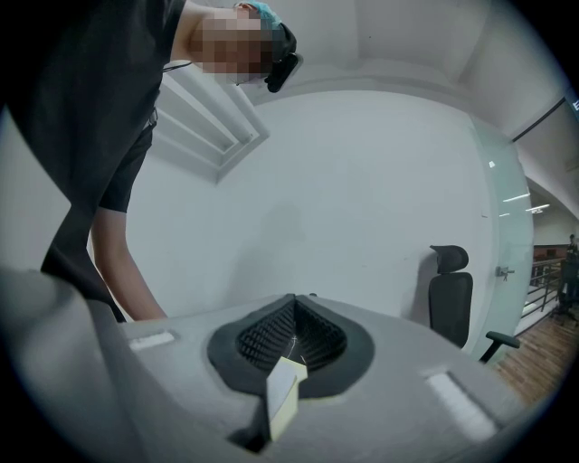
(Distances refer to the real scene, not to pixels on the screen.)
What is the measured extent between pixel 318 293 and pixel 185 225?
1198 millimetres

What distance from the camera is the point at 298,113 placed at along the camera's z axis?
109.3 cm

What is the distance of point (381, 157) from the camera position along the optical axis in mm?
840

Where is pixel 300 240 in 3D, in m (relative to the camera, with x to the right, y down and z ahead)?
(0.067, 0.089, 0.950)

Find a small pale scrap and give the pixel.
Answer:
(282, 399)

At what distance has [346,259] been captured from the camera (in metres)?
0.847

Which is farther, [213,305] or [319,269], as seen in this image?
[213,305]

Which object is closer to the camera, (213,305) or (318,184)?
(318,184)

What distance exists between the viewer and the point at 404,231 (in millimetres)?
754

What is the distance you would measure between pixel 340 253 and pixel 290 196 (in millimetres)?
542

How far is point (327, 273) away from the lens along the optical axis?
87.0 centimetres

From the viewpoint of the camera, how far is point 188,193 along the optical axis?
1.014 m

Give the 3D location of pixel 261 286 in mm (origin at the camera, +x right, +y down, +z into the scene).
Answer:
(-235, 450, 1001)

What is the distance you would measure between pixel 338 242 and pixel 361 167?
0.568 m

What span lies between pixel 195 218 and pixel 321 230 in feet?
3.607

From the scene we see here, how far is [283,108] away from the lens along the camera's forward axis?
1157 mm

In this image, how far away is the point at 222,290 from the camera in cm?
110.3

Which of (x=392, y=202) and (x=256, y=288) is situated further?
(x=256, y=288)
